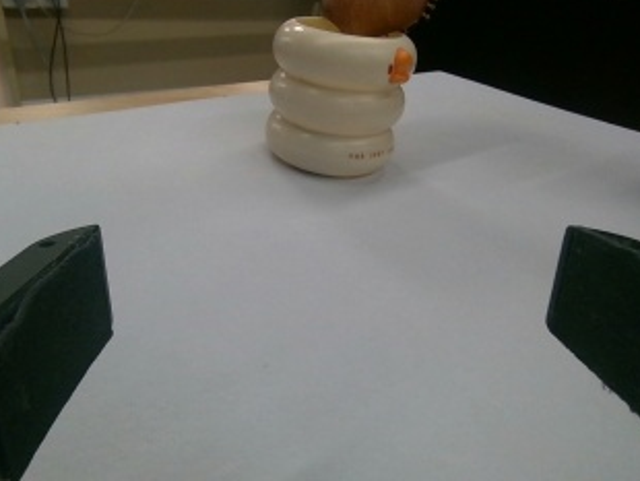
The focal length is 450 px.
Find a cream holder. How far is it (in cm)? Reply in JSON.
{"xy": [337, 95], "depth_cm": 30.5}
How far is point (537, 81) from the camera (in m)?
0.873
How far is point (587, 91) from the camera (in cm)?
80.1
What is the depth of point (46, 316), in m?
0.070
